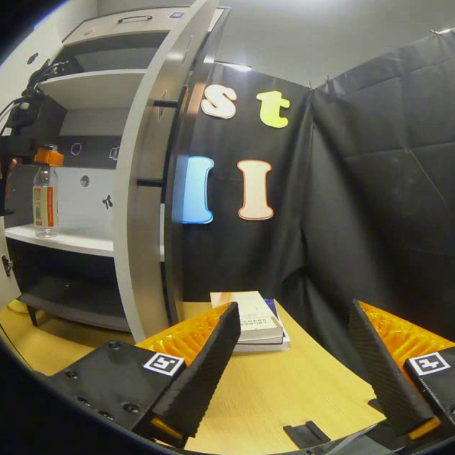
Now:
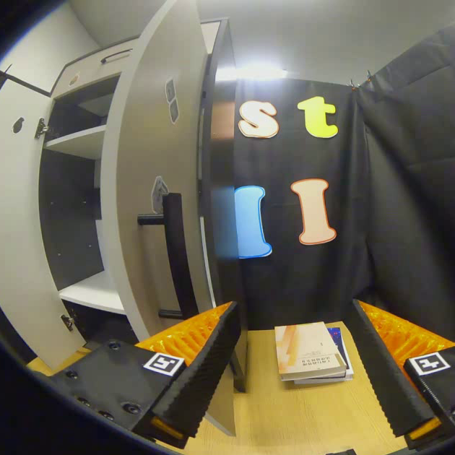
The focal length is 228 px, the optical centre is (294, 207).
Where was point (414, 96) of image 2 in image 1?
[363, 100]
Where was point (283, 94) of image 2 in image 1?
[246, 83]
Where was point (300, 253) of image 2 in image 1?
[239, 225]
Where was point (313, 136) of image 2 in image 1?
[264, 124]
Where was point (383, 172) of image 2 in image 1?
[322, 163]
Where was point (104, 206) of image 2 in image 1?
[145, 87]
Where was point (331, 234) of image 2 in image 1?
[269, 213]
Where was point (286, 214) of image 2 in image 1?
[229, 188]
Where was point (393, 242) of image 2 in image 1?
[324, 224]
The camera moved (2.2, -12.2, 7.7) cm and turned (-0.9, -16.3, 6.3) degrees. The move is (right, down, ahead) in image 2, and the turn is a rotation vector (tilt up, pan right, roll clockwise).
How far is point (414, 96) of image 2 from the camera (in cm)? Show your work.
Same point in image 1: (363, 100)
Lens distortion: too large to triangulate
Estimated depth ≈ 70.5 cm
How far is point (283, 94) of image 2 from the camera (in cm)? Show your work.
Same point in image 1: (246, 83)
Lens distortion: too large to triangulate
Estimated depth ≈ 100.8 cm
